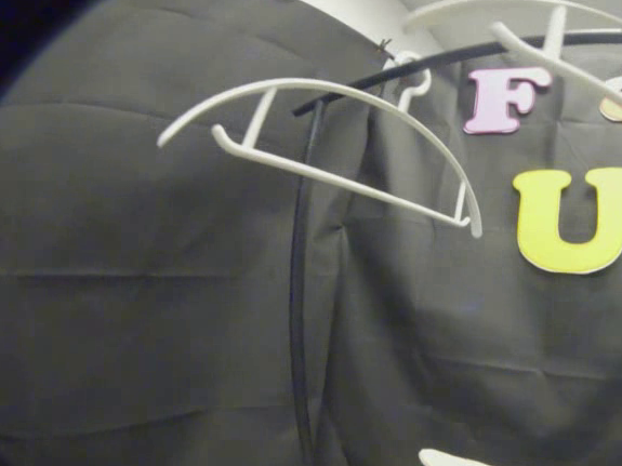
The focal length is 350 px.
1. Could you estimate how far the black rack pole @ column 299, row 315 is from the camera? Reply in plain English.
It's roughly 0.420 m from the lens.
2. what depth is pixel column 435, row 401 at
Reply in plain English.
The camera is 0.732 m from pixel column 435, row 401.
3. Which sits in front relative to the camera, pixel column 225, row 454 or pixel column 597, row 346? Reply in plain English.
Closer: pixel column 597, row 346
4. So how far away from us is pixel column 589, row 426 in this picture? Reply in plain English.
That's 0.450 m.
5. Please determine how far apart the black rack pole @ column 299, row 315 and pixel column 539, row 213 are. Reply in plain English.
Just about 0.693 m.
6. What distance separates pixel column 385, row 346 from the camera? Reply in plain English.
Roughly 0.897 m from the viewpoint.
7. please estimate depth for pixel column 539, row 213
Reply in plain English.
0.741 m, roughly.
